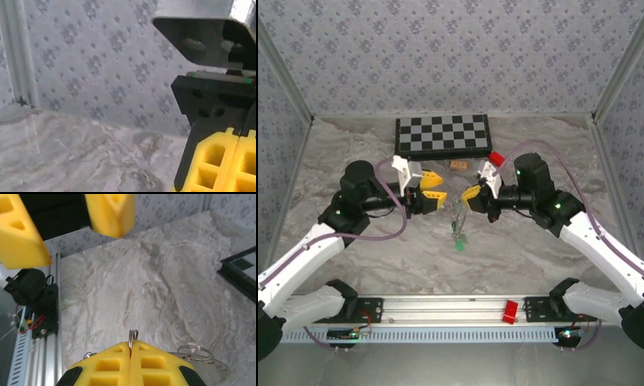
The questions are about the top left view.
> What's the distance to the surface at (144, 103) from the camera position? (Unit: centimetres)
Estimated at 83.2 centimetres.
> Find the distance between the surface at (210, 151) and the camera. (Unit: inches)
It's roughly 6.3 inches from the lens.
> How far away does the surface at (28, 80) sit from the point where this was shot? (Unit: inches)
36.2 inches from the camera.
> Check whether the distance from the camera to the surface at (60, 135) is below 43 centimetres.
no
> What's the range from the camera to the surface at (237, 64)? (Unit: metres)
I'd estimate 0.147 metres.
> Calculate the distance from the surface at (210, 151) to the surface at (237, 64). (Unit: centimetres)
approx 4.3 centimetres
